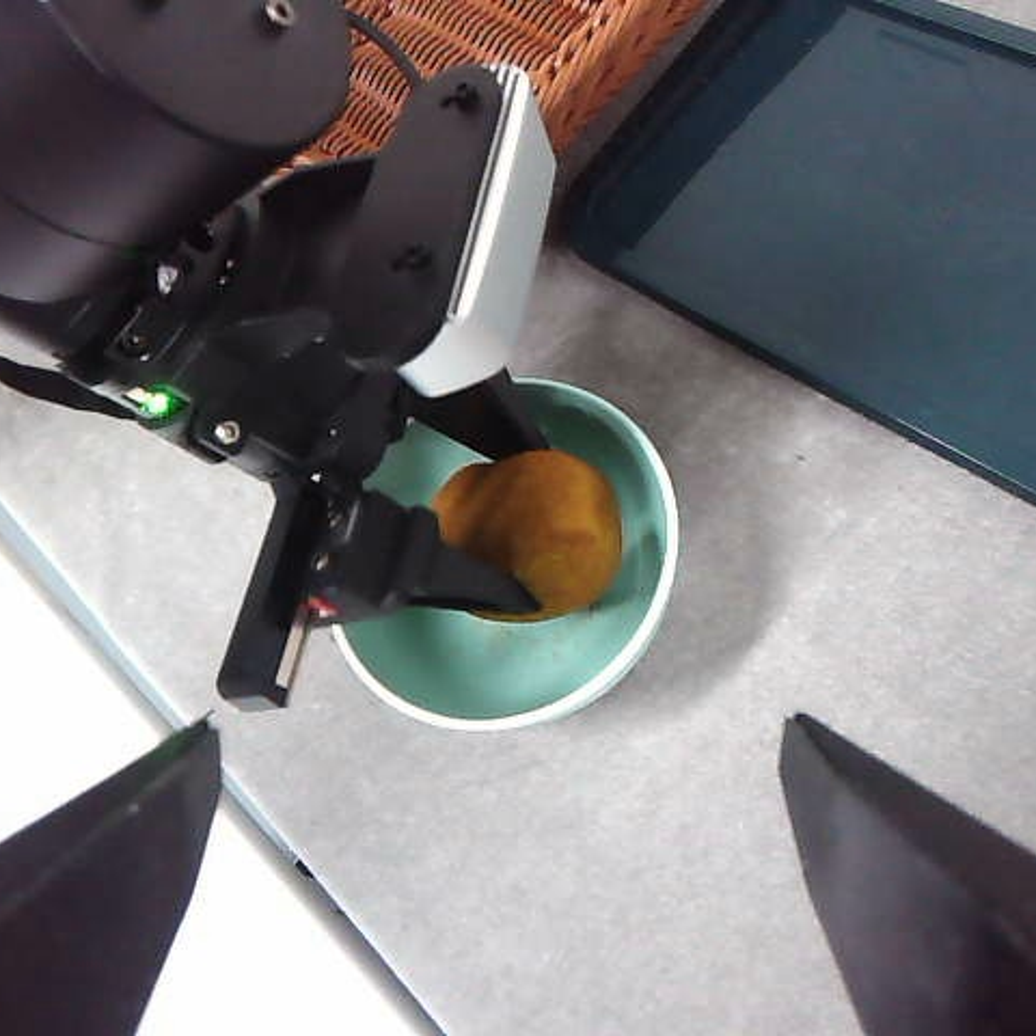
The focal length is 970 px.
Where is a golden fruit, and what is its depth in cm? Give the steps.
Position in the image: (532, 534)
Opposite edges: (512, 455), (552, 616)
Size in pixels = √((552 - 512)² + (616 - 455)²) = 166 px
Actual size ≈ 5.2 cm
Distance = focal length × actual size / size in pixels = 970 × 5.2 / 166 = 30.4 cm
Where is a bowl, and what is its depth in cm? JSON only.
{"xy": [639, 614], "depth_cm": 30.4}
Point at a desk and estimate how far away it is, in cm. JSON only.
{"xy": [827, 626], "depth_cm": 32.2}
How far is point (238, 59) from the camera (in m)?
0.161
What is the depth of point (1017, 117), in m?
0.362
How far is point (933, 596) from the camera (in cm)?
31.5
